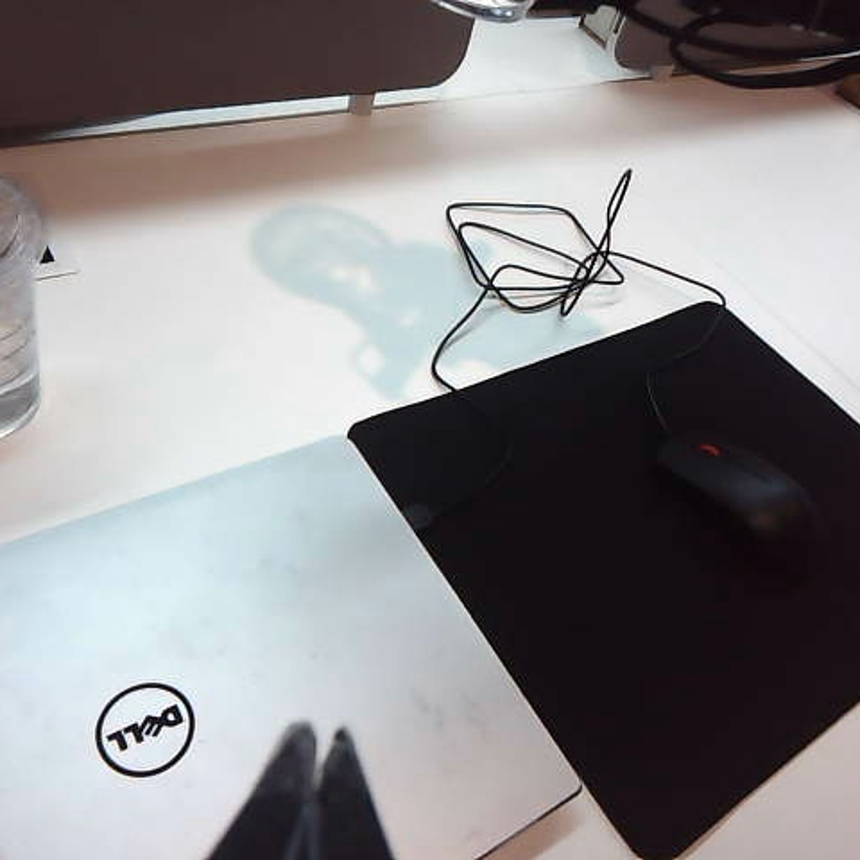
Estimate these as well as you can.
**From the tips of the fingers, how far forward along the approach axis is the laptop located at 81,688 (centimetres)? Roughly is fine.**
It's 19cm.

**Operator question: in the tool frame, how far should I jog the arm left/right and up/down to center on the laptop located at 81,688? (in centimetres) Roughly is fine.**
Move the gripper 13cm to the left and 19cm down.

